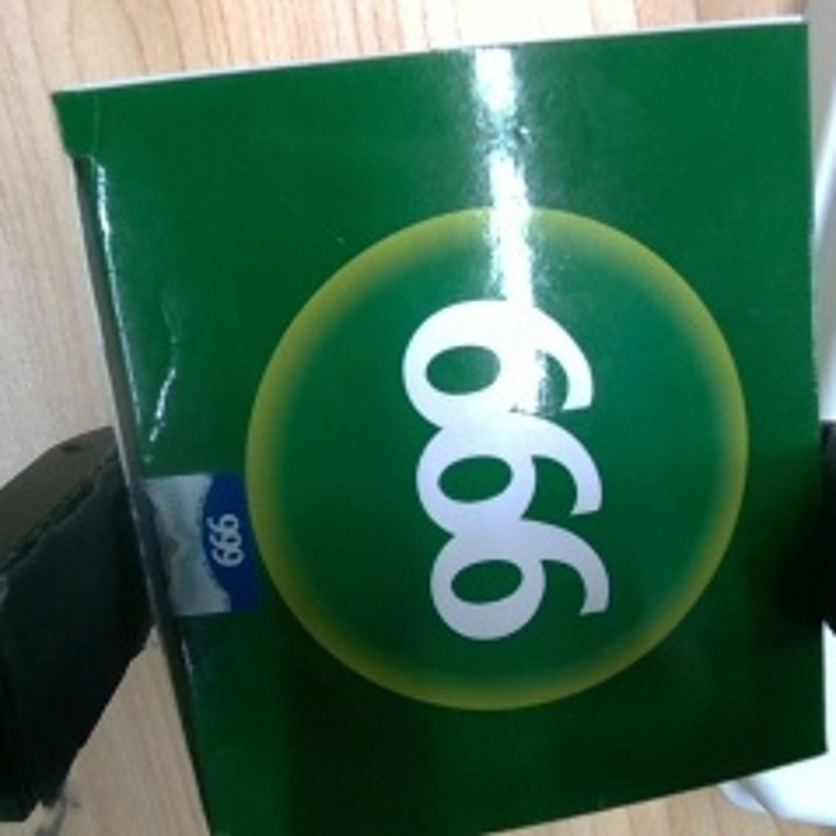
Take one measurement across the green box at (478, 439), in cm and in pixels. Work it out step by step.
Real size ≈ 7.4 cm
Opposite edges: (129, 474), (811, 406)
Apparent size = √((811 − 129)² + (474 − 406)²) = 685 px
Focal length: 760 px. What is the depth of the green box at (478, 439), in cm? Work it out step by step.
Distance from the camera = focal length × real size ÷ apparent size = 760 × 7.4 ÷ 685 = 8.2 cm
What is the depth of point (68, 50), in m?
0.135
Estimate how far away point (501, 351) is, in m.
0.078
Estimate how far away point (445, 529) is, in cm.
8.0
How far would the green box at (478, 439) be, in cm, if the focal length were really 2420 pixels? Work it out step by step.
Distance from the camera = focal length × real size ÷ apparent size = 2420 × 7.4 ÷ 685 = 26.1 cm
